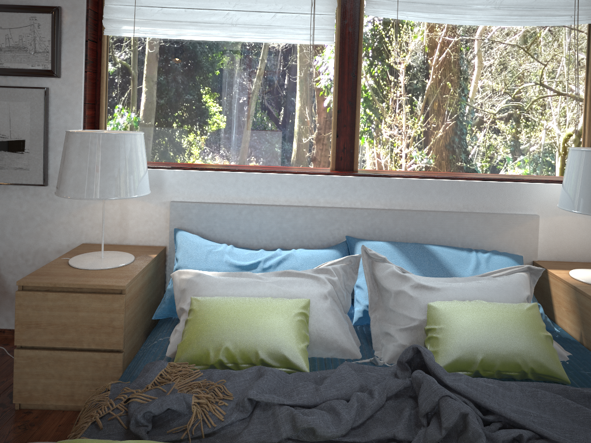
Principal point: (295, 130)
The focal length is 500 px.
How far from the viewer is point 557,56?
8.86 feet

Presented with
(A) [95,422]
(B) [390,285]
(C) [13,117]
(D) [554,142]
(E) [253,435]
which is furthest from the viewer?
(D) [554,142]

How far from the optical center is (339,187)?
102 inches

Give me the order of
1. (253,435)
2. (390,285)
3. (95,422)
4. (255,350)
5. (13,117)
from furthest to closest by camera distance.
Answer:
(13,117), (390,285), (255,350), (95,422), (253,435)

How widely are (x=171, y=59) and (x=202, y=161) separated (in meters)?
0.58

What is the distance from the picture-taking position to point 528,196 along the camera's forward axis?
8.46ft

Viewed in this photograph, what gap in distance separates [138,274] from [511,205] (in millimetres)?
1840

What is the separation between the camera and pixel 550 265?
247 centimetres

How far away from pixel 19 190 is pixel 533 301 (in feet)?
8.38

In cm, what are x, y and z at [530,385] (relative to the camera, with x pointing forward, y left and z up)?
(148, -69, -75)

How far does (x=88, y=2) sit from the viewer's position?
2590 millimetres

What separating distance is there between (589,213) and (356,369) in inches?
50.7

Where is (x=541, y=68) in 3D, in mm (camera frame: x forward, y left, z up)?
(2703, -1321, 332)

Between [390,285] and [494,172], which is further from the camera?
[494,172]

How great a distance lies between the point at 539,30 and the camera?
2698mm

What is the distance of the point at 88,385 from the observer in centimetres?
197

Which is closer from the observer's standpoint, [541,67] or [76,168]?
[76,168]

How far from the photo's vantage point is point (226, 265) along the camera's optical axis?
89.1 inches

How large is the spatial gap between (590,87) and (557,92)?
0.17 meters

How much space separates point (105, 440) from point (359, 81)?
195cm

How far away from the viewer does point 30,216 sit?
2.60m

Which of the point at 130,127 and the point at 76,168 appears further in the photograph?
the point at 130,127

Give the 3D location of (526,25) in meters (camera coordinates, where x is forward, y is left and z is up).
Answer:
(2.66, -1.22, 0.56)
